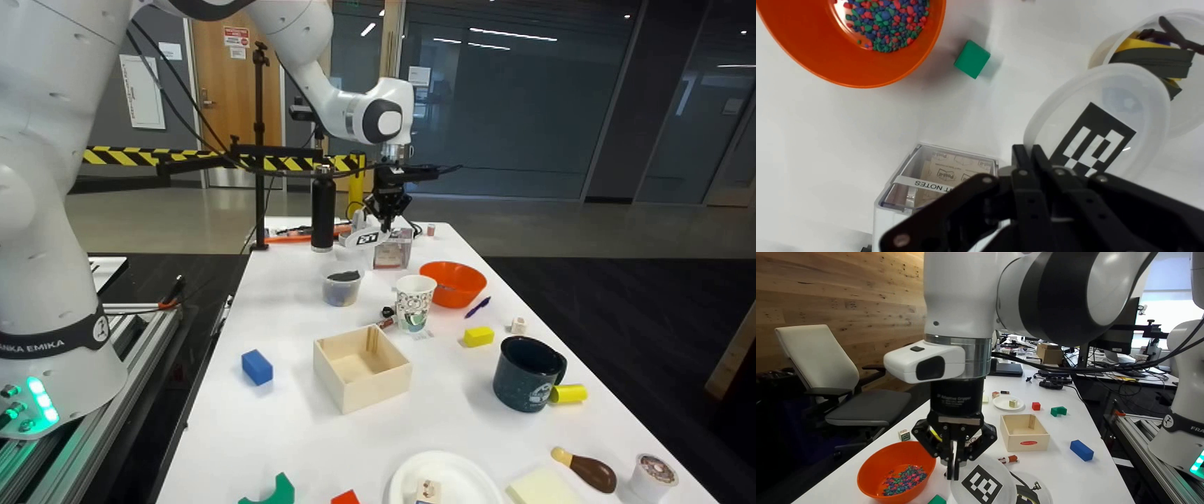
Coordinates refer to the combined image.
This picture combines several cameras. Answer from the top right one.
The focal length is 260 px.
**At what distance from the camera does the green block located at (972, 59) appear? Measure in millimeters.**
275

**I want to know how far the round translucent lid located at (1137, 147) is from the camera. Measure in millimeters.**
194

**Using depth, how far is the round translucent lid located at (1137, 147) from the orange bowl located at (808, 45)? Measure in millimeters.**
323

**Which one is less deep in the scene, the surface at (1101, 112) or the orange bowl located at (808, 45)?**
surface at (1101, 112)

**How far from the camera would you say the surface at (1098, 30) is? Measure in millimeters.**
285

**Is it the surface at (1076, 187) or the surface at (1003, 150) that's closer to the camera?**
surface at (1076, 187)

